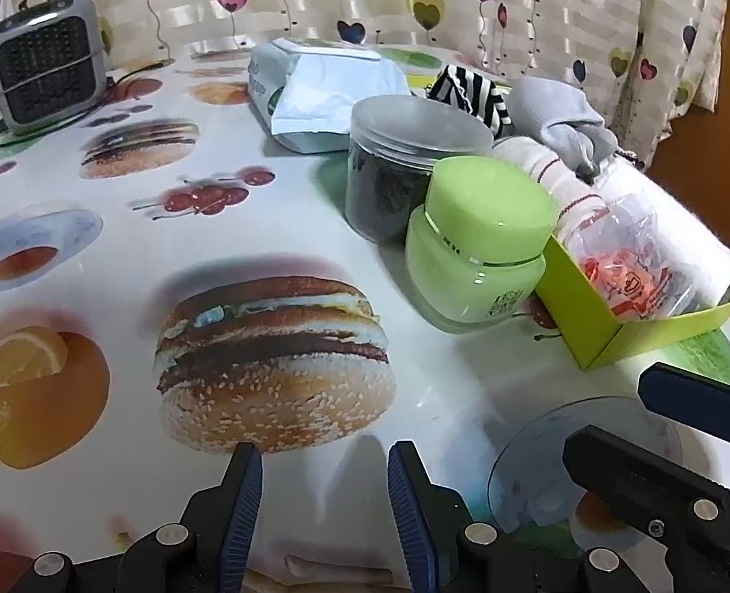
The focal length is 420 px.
am i right that point (545, 127) is further from camera than point (121, 48)
(yes/no) Answer: no
What's the range from the camera to point (492, 128)? Report lengths in m. Just the number. Answer: 0.239
How far into the scene is point (263, 260), counting from the camera? Report lengths in m. Just the number. Answer: 0.198
ok so point (166, 102) and point (237, 453), which one is further away from the camera in this shot Answer: point (166, 102)
Check whether the distance from the camera to point (507, 126) exceeds 0.39 meters. (yes/no) Answer: no
Now find how far point (121, 48) is from point (166, 102). Report lengths in m. Just the number. Answer: 0.255
